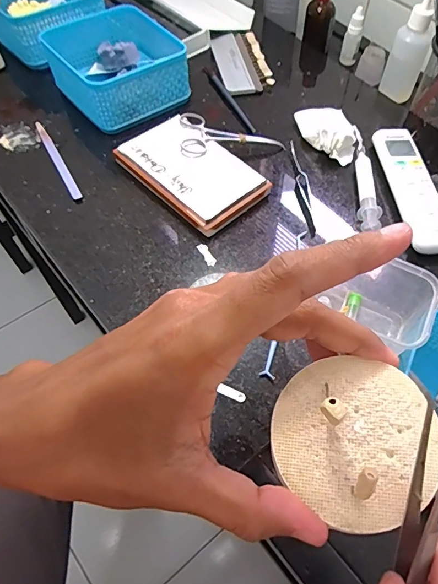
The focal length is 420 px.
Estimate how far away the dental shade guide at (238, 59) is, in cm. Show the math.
Edge pixels: (229, 32), (253, 93)
Real span ~ 9.1 cm
Apparent span = sqrt((253 - 229)**2 + (93 - 32)**2) = 66 px
Depth = focal length * real span / apparent span = 420 * 9.1 / 66 = 57.9 cm
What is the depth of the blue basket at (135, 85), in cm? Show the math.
Edge pixels: (60, 90), (185, 45)
Real span ~ 16.4 cm
Apparent span = sqrt((185 - 60)**2 + (90 - 45)**2) = 133 px
Depth = focal length * real span / apparent span = 420 * 16.4 / 133 = 51.8 cm
